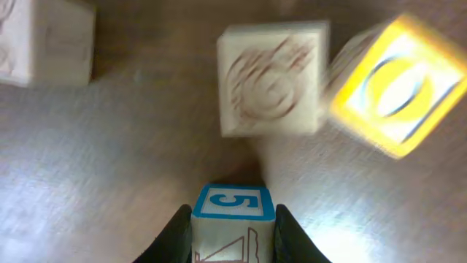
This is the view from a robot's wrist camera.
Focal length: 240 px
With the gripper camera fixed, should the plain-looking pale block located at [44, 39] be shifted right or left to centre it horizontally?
Right
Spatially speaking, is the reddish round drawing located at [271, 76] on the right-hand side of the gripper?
Yep
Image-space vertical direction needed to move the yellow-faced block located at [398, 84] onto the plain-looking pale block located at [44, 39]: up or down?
Up
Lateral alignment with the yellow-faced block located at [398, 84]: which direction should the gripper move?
Right
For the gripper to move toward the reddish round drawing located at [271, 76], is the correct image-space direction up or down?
Up
